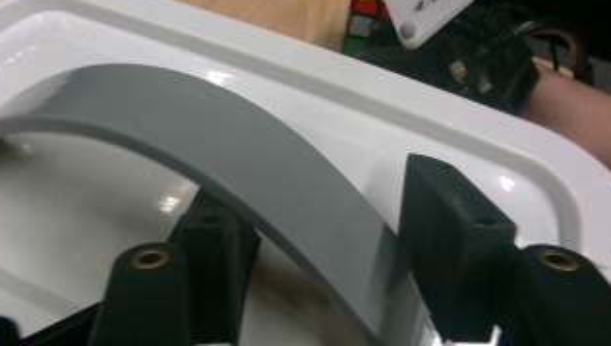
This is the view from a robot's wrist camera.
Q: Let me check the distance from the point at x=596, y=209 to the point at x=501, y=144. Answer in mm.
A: Somewhere around 34 millimetres.
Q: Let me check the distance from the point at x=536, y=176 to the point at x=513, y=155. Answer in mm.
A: Somewhere around 10 millimetres.
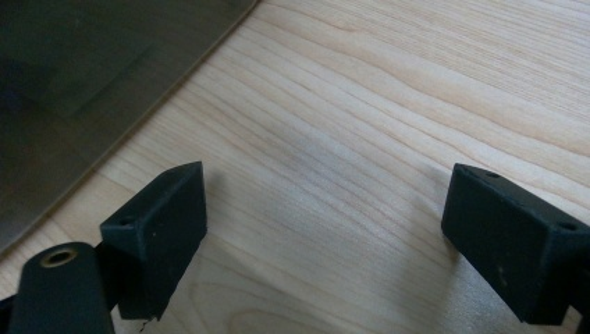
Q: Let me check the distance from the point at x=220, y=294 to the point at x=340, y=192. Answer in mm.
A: Somewhere around 51 millimetres.
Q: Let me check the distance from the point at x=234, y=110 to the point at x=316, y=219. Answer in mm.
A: Somewhere around 56 millimetres.
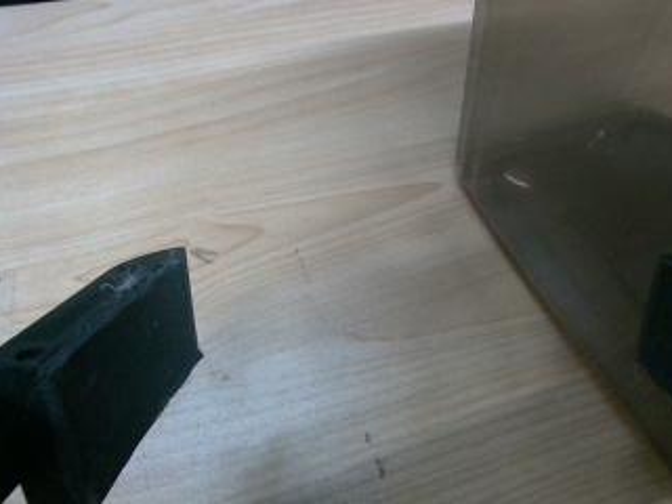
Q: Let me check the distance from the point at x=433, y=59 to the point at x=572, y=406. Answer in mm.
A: Somewhere around 184 millimetres.
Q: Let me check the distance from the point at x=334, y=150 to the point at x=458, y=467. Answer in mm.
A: Somewhere around 131 millimetres.
